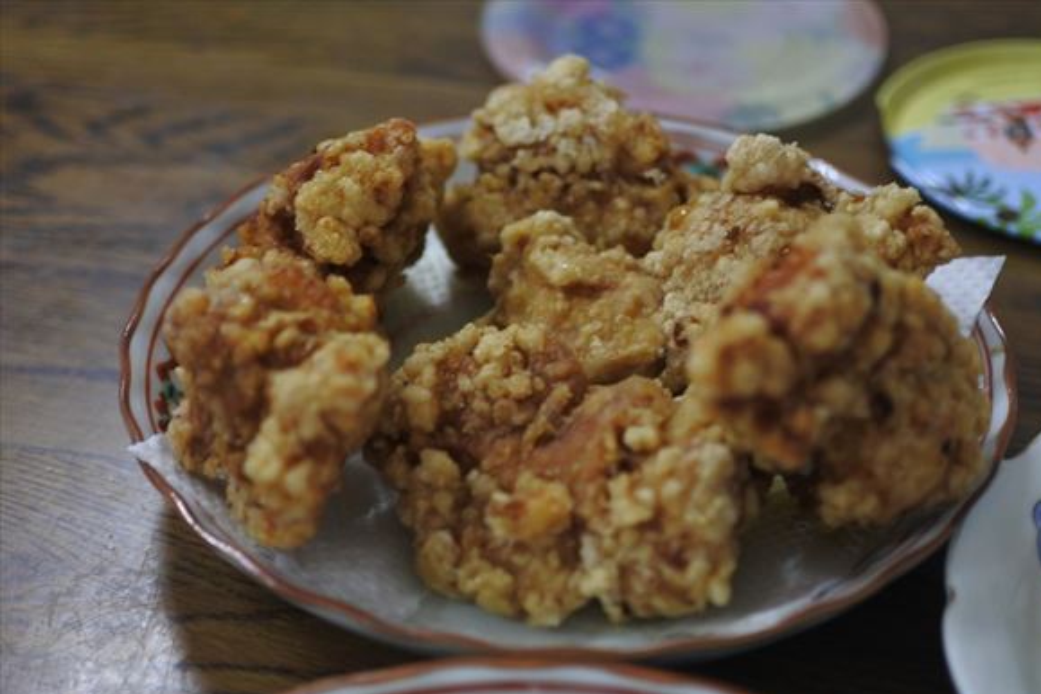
Prompt: Compare the depth of the decorative tin lid @ (x=1031, y=141) and the white ceramic plate @ (x=380, y=545); which is closer to the camera? Reply in plain English.
Response: The white ceramic plate is in front.

Prompt: I need the actual distance from the white ceramic plate @ (x=380, y=545) to the decorative tin lid @ (x=1031, y=141), not the on-screen one. Reply in plain English.
Response: About 28.5 centimeters, straight-line.

Prompt: I'd like the distance from the camera to the spot at (x=392, y=141). Reply in plain English.
Response: Its depth is about 42.5 centimeters.

Prompt: How big is the depth gap between the spot at (x=1031, y=67) and the spot at (x=299, y=222)? Reply in plain English.
Response: The spot at (x=1031, y=67) is farther by 19.6 centimeters.

Prompt: The spot at (x=727, y=265) — depth? Reply in plain English.
Response: Looks like 41.4 centimeters.

Prompt: Give me the direct distance from the spot at (x=392, y=141) to the spot at (x=299, y=222). Reply in plain English.
Response: Roughly 3.3 centimeters.

